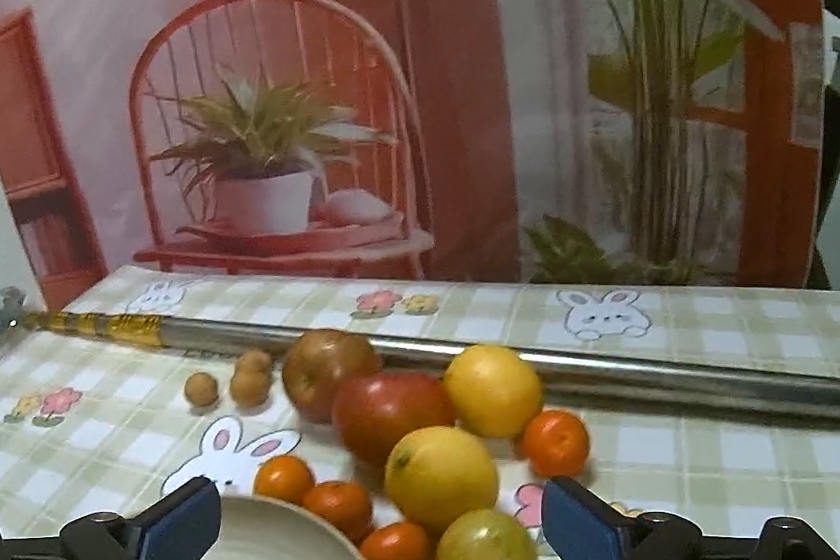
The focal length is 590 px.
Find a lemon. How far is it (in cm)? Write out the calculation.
Location: (441, 478)
Edges: (390, 502), (488, 450)
Size in pixels = √((488 - 390)² + (502 - 450)²) = 111 px
True size ≈ 5.5 cm
Distance = focal length · true size / size in pixels = 590 · 5.5 / 111 = 29.2 cm
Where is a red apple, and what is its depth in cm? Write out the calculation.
Location: (393, 416)
Edges: (340, 440), (438, 379)
Size in pixels = √((438 - 340)² + (440 - 379)²) = 115 px
True size ≈ 6.5 cm
Distance = focal length · true size / size in pixels = 590 · 6.5 / 115 = 33.3 cm
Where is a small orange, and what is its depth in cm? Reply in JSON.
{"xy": [397, 553], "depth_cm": 26.2}
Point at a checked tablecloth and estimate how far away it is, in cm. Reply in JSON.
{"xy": [764, 482], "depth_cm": 28.4}
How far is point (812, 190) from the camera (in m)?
0.561
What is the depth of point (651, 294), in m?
0.483
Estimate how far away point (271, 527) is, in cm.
29.8
